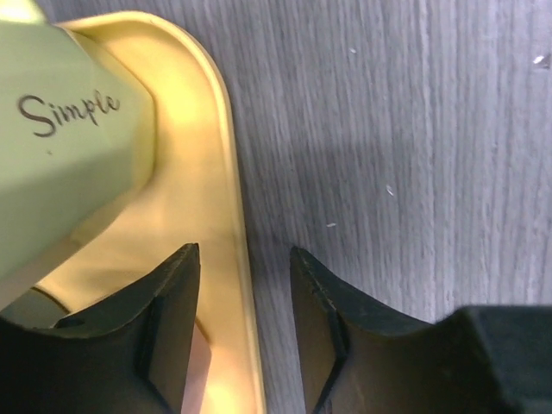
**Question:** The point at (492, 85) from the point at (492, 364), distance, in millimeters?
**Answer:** ~101 mm

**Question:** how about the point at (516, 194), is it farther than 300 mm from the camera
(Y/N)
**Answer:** N

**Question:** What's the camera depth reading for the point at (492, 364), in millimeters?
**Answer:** ~33 mm

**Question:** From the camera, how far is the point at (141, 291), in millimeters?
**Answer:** ~94 mm

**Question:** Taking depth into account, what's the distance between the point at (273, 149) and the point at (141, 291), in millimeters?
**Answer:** ~70 mm

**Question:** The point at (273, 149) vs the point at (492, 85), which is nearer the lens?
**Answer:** The point at (492, 85)

